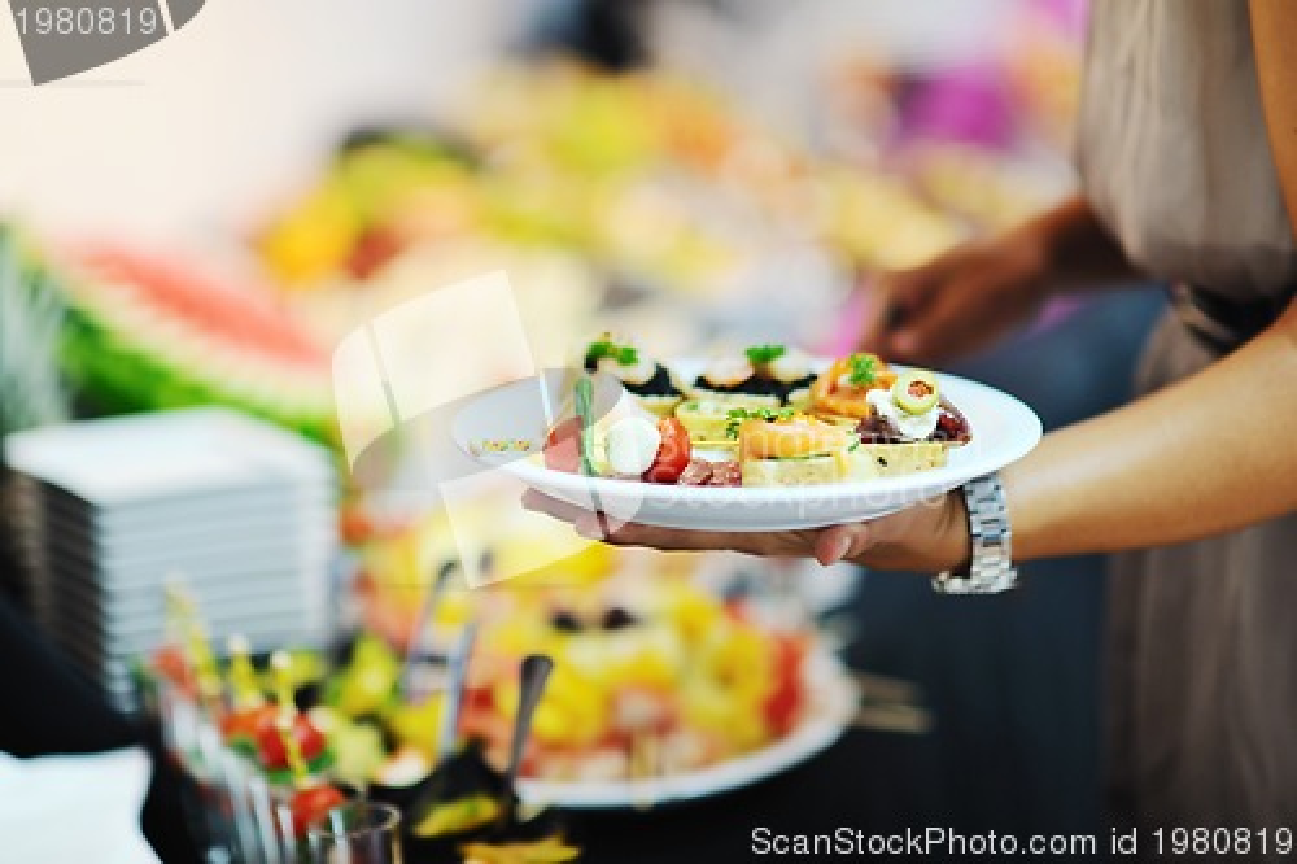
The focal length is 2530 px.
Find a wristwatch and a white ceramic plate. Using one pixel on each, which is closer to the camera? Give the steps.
Wristwatch: pixel (984, 543), depth ≈ 114.9 cm
White ceramic plate: pixel (730, 507), depth ≈ 103.7 cm
Comparison: 103.7 < 114.9
Closer to the camera: white ceramic plate
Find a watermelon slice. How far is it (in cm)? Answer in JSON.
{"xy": [188, 343], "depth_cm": 192.4}
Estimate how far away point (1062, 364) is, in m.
2.498
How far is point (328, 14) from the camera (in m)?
2.161
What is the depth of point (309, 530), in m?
1.666
